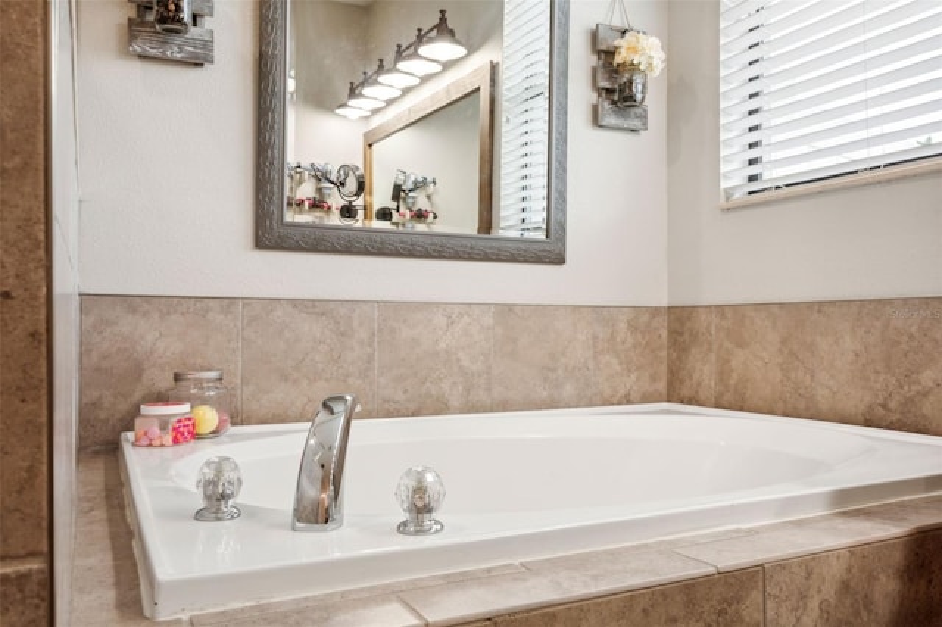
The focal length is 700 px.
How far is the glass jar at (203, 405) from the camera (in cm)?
172.5
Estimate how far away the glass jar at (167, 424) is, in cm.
156.6
